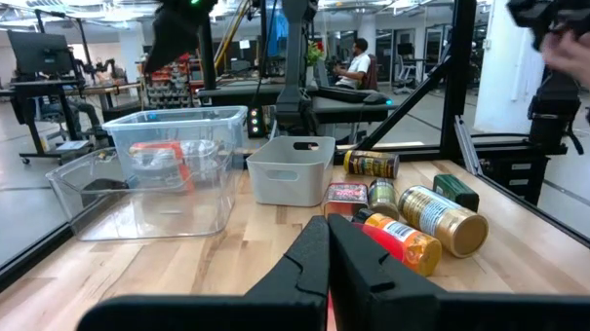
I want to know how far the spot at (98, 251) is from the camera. 17.4 inches
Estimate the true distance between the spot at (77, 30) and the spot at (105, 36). 12.9 inches
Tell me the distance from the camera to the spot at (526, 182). 30.7 inches
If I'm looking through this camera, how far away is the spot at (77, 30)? 162.2 inches
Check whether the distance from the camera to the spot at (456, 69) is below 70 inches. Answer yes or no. yes
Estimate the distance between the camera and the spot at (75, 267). 16.1 inches
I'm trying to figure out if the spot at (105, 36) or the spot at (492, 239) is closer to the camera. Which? the spot at (492, 239)
